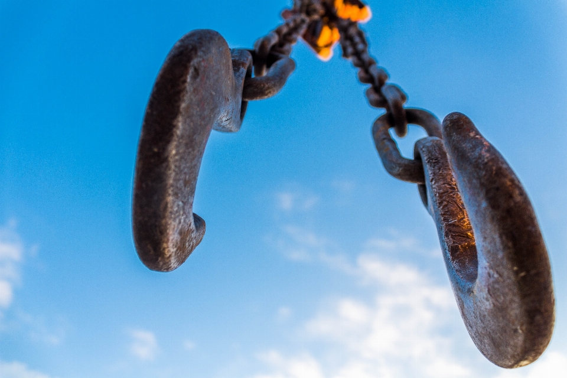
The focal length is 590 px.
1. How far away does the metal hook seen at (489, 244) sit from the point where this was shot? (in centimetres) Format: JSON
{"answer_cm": 37.7}
